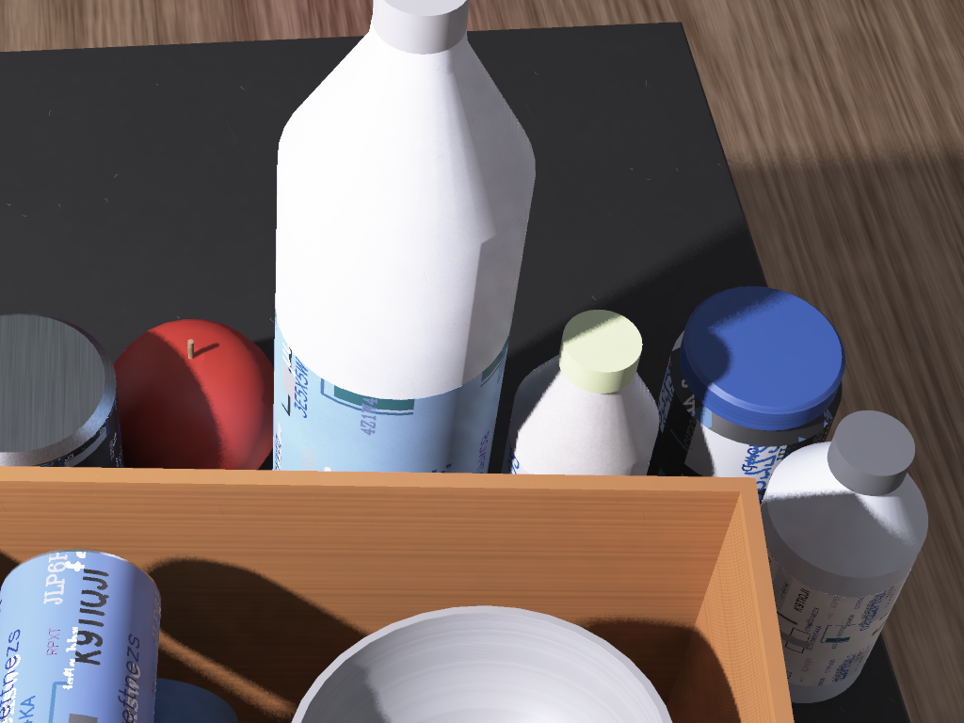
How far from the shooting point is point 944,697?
1583 mm

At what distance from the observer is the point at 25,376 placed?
0.752 m

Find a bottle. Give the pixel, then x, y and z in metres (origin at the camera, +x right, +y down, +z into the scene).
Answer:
[398, 252], at (-0.027, -0.035, 0.644)

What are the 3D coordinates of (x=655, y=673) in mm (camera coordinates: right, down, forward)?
(68, 122, 774)

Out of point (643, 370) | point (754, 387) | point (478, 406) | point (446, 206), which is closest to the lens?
point (446, 206)

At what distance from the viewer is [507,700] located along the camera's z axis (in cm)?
68.0

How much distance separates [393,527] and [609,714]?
0.098 m

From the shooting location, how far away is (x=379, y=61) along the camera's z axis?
622 millimetres

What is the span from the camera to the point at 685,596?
28.69 inches

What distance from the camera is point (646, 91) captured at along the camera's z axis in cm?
104.0

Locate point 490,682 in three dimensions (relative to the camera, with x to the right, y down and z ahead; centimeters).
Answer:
(0.3, 11.1, 68.0)

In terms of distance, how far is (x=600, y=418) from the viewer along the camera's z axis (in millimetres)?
745

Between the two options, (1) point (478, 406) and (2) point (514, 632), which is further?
(1) point (478, 406)

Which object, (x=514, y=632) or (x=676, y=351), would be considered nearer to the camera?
(x=514, y=632)

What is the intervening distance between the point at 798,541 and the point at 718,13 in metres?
1.396

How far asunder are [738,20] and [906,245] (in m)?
0.333

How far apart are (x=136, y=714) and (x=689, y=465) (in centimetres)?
28.7

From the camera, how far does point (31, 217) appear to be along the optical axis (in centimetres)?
94.7
